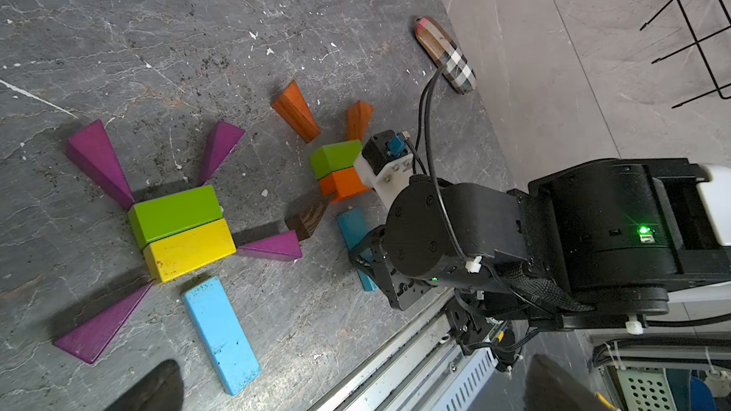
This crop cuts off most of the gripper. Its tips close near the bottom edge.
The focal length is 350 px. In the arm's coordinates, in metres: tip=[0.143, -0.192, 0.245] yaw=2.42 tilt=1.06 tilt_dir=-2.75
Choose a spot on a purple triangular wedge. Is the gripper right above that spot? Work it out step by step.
Purple triangular wedge: at (104, 323)
Spot straight below the gripper: (163, 365)
Gap right in the picture: about -0.046 m
Gap up in the picture: about 0.023 m
Picture right, in the arm's axes = (cos(yaw), sin(yaw)) = (cos(2.42), sin(2.42)) = (-0.751, 0.661)
Picture up, in the arm's axes = (-sin(yaw), cos(yaw)) = (-0.661, -0.751)
Move = gap right * picture right + gap up * picture up = -0.046 * (-0.751, 0.661) + 0.023 * (-0.661, -0.751) = (0.019, -0.048) m
Goal = tip + move = (0.143, -0.192) + (0.019, -0.048) = (0.162, -0.240) m
Length of the move = sqrt(0.019^2 + (-0.048)^2) = 0.052 m
Lined up (within 0.02 m)? 0.052 >= 0.02, so no
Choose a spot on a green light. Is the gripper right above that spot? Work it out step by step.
Green light: at (644, 230)
Spot straight below the gripper: (163, 365)
Gap right in the picture: about 0.159 m
Gap up in the picture: about 0.061 m
Picture right, in the arm's axes = (cos(yaw), sin(yaw)) = (cos(2.42), sin(2.42)) = (-0.751, 0.661)
Picture up, in the arm's axes = (-sin(yaw), cos(yaw)) = (-0.661, -0.751)
Move = gap right * picture right + gap up * picture up = 0.159 * (-0.751, 0.661) + 0.061 * (-0.661, -0.751) = (-0.160, 0.059) m
Goal = tip + move = (0.143, -0.192) + (-0.160, 0.059) = (-0.017, -0.133) m
Length of the move = sqrt((-0.160)^2 + 0.059^2) = 0.171 m
Lined up (within 0.02 m)? 0.171 >= 0.02, so no
